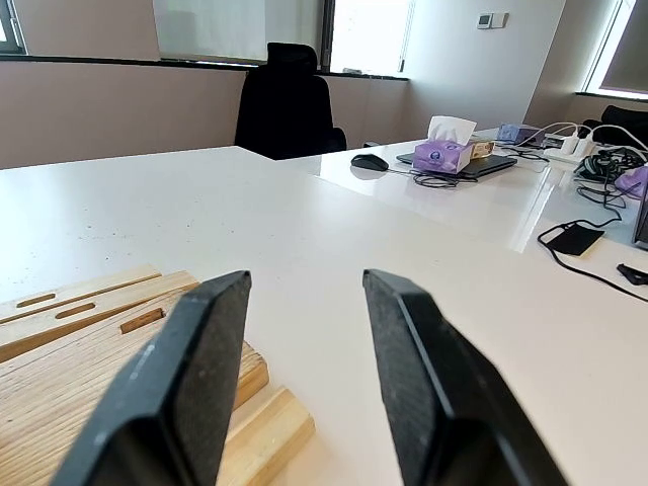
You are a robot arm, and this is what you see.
1. Give me the depth of the surface at (390, 227).
50.8 cm from the camera.
2. Straight-line distance, the surface at (390, 227) to the tissue box at pixel (446, 154)?
~37.1 cm
3. Judge whether the tissue box at pixel (446, 154) lies more than 200 cm away from the camera.
No.
4. the depth at the surface at (486, 180)?
It's 77.8 cm away.
